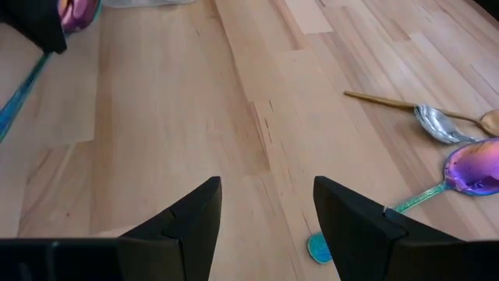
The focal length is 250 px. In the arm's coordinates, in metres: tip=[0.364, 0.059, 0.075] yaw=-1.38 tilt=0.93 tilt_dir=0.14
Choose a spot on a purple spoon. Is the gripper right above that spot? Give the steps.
Purple spoon: at (472, 168)
Spot straight below the gripper: (254, 233)
Gap right in the picture ~ 0.182 m
Gap up in the picture ~ 0.051 m
Picture right, in the arm's axes = (cos(yaw), sin(yaw)) = (cos(-1.38), sin(-1.38)) = (0.190, -0.982)
Picture up, in the arm's axes = (-sin(yaw), cos(yaw)) = (0.982, 0.190)
Move = gap right * picture right + gap up * picture up = 0.182 * (0.190, -0.982) + 0.051 * (0.982, 0.190) = (0.085, -0.169) m
Goal = tip + move = (0.364, 0.059) + (0.085, -0.169) = (0.449, -0.110) m
Distance to move = sqrt(0.085**2 + (-0.169)**2) = 0.189 m
Lined up (within 0.02 m)? 0.189 >= 0.02, so no
